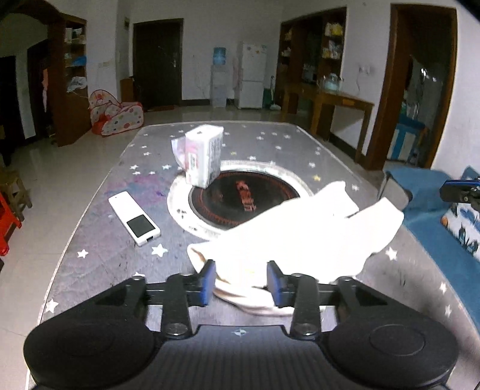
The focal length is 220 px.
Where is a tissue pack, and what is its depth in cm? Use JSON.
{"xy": [204, 156], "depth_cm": 43.7}
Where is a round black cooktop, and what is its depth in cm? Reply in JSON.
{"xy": [243, 195], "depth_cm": 47.2}
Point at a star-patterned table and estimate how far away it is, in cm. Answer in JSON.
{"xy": [144, 168], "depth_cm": 54.4}
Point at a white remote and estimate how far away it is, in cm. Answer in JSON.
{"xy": [133, 217], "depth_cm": 36.3}
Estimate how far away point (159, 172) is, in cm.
52.6
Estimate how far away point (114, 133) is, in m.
2.74
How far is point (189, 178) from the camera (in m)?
0.48
